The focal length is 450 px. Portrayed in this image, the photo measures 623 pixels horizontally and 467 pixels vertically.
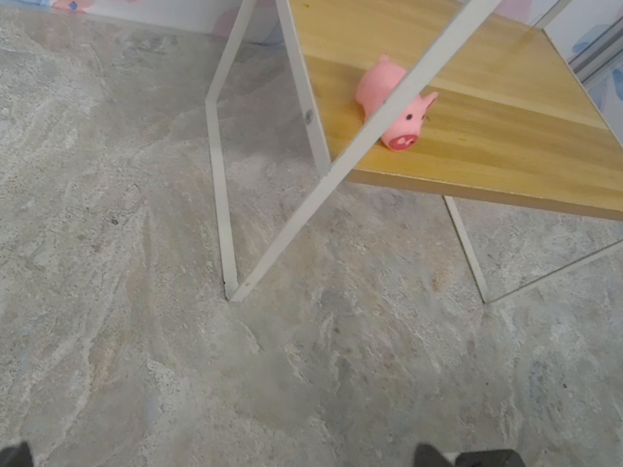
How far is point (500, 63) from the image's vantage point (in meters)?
0.395

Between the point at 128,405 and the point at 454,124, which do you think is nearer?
the point at 128,405

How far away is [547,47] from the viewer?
0.459 meters

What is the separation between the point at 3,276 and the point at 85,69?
0.205 metres

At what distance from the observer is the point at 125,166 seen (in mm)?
360

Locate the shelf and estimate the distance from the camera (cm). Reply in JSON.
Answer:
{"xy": [510, 106], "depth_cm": 36.4}

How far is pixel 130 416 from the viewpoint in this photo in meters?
0.280

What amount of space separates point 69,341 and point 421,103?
0.257 meters

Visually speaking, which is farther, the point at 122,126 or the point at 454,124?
the point at 122,126

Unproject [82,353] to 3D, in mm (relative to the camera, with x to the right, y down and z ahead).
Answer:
(-154, 75, 279)

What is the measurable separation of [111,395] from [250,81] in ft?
1.108

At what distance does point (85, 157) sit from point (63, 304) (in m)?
0.122

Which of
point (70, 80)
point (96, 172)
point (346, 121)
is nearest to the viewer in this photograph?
point (346, 121)

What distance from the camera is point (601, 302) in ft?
2.001

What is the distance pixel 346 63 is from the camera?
0.951 ft

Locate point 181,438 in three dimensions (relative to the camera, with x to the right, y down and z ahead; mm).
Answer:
(-88, 126, 291)

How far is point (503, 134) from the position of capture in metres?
0.339

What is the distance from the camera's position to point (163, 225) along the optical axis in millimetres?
354
